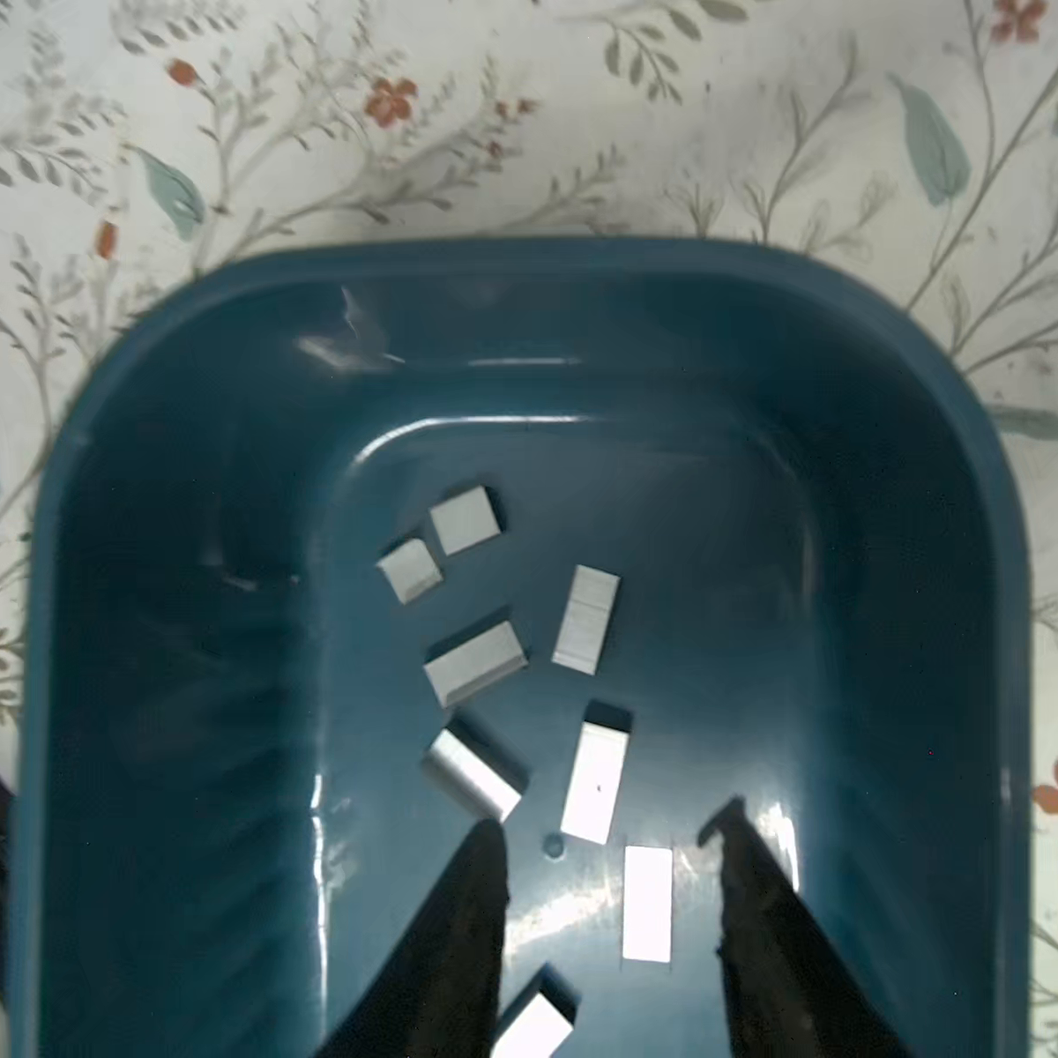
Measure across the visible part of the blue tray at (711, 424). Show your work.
Actual size ≈ 16.6 cm
Edges: (29, 648), (1029, 648)
Size in pixels = 1029 - 29 = 1000 px
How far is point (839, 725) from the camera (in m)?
0.146
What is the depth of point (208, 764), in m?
0.139
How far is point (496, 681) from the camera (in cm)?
16.2
